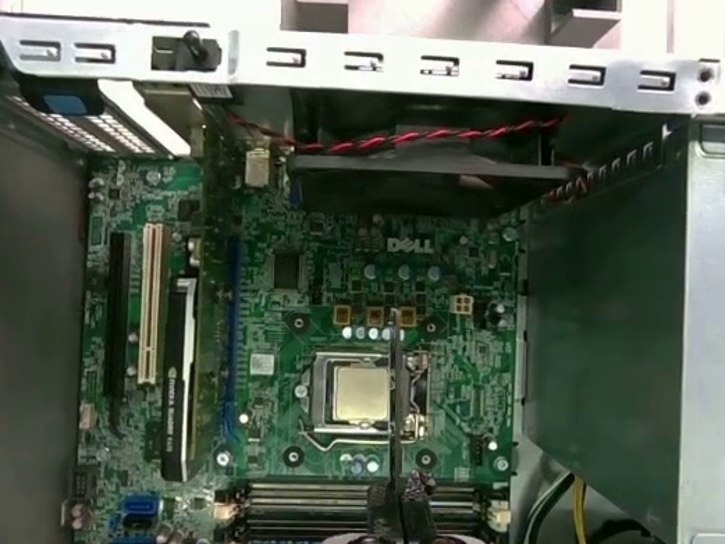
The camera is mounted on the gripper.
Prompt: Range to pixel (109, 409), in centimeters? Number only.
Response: 30.2

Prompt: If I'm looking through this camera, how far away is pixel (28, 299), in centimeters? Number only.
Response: 25.7

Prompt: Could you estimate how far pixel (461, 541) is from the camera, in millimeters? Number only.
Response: 112

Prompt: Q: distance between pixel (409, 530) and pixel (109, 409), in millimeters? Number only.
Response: 232

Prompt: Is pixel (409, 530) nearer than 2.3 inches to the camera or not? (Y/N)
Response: N.

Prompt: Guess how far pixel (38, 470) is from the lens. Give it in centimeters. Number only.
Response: 26.6

